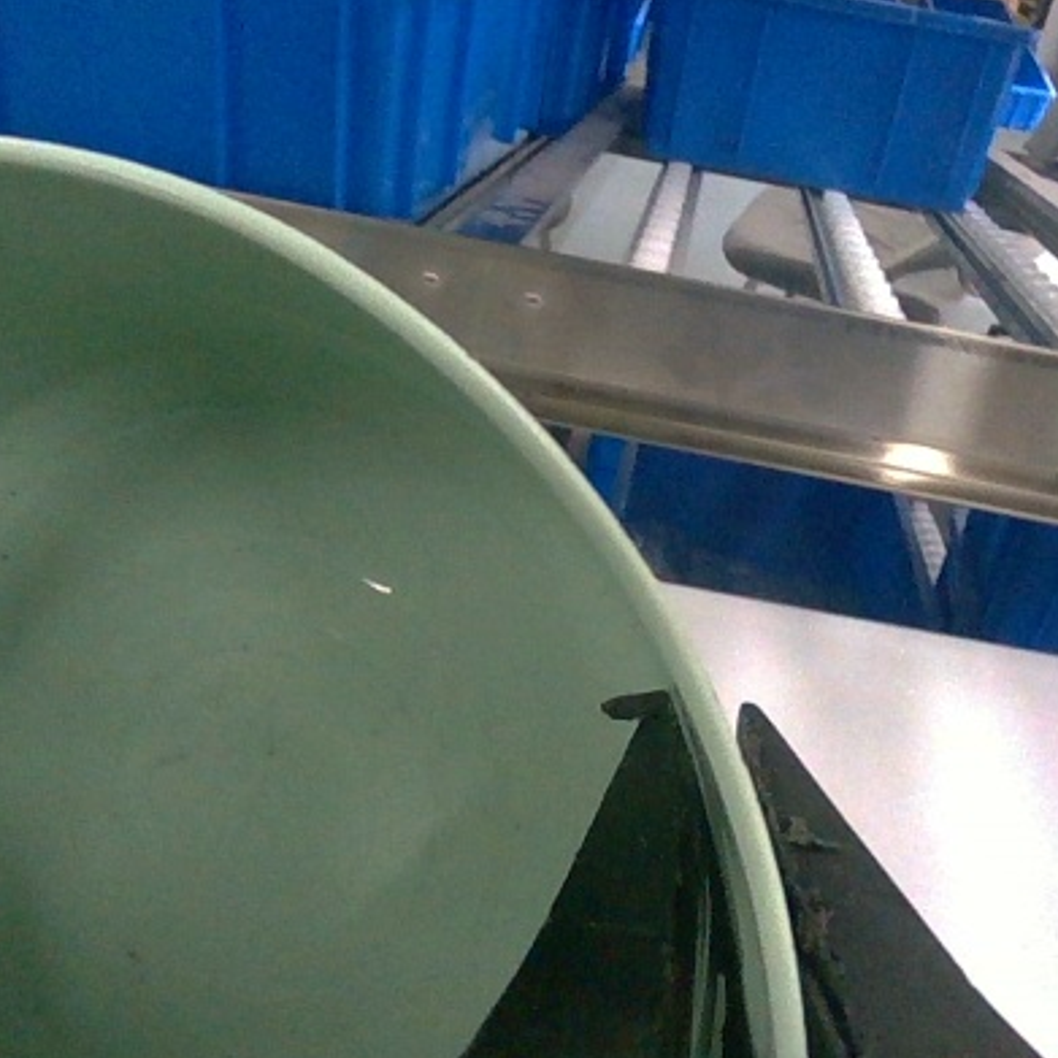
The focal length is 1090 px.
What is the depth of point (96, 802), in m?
0.12
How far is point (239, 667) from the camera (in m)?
0.12
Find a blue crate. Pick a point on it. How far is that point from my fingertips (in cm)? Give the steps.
Where the fingertips would meet: at (701, 734), depth ≈ 10.1 cm
Blue crate: at (775, 74), depth ≈ 99.5 cm
Ahead = object depth − fingertip depth = 99.5 − 10.1 = 89.4 cm
Right of the fingertips ≈ 14.7 cm
Down from the fingertips ≈ -40.4 cm
Distance = √(ahead² + right² + down²) = √(89.4² + 14.7² + (-40.4)²) = 99.2 cm
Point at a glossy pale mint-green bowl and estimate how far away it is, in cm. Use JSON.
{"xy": [179, 629], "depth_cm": 11.7}
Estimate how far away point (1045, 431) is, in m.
0.61
